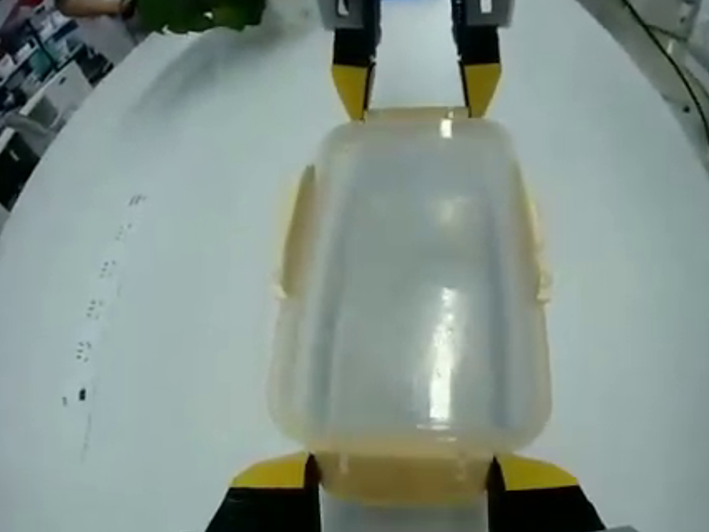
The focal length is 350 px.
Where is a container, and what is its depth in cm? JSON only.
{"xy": [410, 361], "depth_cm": 19.0}
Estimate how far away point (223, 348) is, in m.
0.211
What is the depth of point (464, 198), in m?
0.227
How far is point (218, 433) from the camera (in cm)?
18.7
